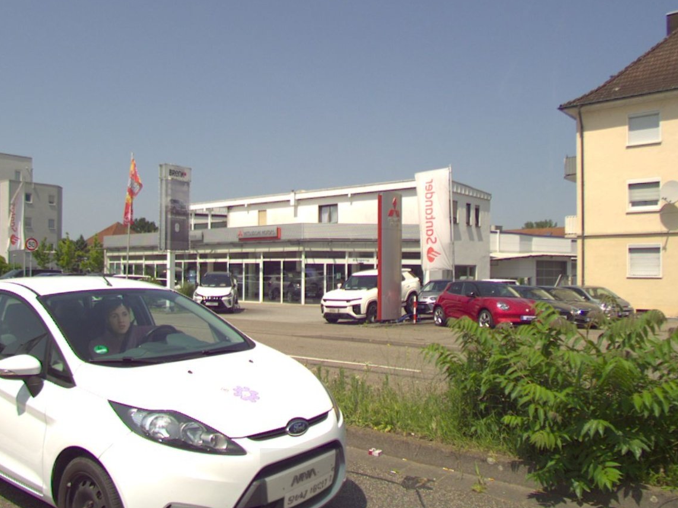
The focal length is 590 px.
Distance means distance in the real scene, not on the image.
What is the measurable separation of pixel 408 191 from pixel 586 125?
30.8 ft

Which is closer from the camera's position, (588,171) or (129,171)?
(129,171)

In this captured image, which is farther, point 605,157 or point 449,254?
point 605,157

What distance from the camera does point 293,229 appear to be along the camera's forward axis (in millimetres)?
32274

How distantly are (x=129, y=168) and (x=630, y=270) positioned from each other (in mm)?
22867

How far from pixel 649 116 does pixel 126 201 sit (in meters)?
23.5

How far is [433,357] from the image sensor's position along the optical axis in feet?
41.0

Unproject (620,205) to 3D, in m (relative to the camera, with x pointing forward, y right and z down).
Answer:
(27.89, 12.34, -2.08)

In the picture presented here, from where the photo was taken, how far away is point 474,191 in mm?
37626

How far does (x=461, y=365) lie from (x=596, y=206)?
1981 cm

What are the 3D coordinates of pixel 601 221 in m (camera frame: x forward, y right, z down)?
(28.29, 11.75, -1.43)

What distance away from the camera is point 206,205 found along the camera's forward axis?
43725 millimetres

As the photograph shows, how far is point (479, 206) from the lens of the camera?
3834cm

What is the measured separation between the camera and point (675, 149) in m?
26.7

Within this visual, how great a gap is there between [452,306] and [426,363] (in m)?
8.41

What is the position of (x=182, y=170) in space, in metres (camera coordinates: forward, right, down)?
(26.43, -7.14, -3.71)

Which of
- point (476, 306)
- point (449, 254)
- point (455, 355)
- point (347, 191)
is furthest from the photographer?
point (347, 191)

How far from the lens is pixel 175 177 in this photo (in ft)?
85.4

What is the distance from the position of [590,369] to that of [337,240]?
71.2 feet

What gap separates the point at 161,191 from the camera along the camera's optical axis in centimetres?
2576

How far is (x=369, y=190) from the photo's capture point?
35.2 m

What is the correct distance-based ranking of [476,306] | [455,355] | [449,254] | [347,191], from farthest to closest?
[347,191], [449,254], [476,306], [455,355]

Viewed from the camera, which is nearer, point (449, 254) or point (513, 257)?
point (449, 254)
